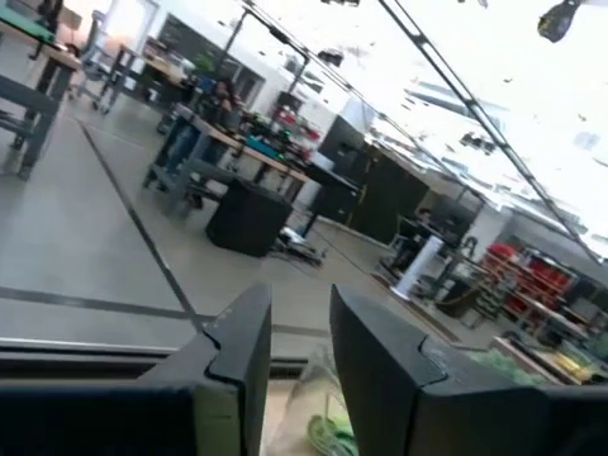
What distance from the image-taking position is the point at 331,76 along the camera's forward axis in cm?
461.2

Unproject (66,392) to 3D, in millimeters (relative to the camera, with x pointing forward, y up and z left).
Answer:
(32, -14, 20)

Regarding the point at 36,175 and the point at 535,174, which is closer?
the point at 36,175

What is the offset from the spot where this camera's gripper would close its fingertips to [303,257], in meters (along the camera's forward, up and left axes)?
(3.912, -0.271, 0.016)

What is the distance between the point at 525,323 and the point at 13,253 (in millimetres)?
4433

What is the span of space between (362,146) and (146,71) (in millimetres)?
2486

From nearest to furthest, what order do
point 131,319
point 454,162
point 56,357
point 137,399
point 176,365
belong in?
point 137,399 < point 176,365 < point 56,357 < point 131,319 < point 454,162

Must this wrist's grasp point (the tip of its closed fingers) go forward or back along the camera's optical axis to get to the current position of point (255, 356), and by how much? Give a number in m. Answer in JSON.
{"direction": "back", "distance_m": 0.040}

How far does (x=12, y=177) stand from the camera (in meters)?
2.380

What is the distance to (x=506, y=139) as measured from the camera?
15.186ft

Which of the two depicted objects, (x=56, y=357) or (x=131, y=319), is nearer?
(x=56, y=357)

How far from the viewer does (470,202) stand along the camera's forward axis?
15.621 ft

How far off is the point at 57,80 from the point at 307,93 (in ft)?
8.863

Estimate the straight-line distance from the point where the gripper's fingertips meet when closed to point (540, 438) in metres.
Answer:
0.073

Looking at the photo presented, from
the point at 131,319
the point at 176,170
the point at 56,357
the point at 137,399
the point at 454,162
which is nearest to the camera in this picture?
the point at 137,399

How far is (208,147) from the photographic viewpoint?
3.363 metres

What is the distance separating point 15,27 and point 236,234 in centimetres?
200.2

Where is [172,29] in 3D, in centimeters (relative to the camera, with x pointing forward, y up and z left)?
(415.6, 205.8, 136.4)

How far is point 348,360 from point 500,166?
205.02 inches

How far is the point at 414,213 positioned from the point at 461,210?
50.2cm

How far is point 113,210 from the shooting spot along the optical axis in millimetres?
2760

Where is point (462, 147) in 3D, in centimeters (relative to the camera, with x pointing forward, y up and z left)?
(486.8, 92.3, -181.3)

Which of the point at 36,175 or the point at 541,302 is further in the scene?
the point at 541,302

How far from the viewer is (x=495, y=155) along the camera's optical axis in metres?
4.769

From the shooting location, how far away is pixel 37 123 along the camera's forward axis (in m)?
2.554

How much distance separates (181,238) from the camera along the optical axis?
9.648 ft

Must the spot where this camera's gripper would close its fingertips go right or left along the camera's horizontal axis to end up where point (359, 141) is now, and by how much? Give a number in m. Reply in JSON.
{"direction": "right", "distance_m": 0.597}
